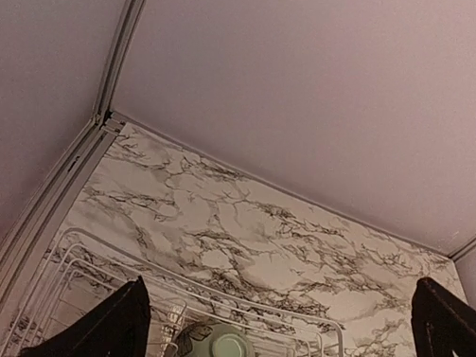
The bowl at column 216, row 344, left of the hand or right of it?
left
Camera-to-bowl at column 216, row 344 range?
approx. 33.5 centimeters
In the image, to point at the bowl at column 216, row 344, up or down for the end effector?
down
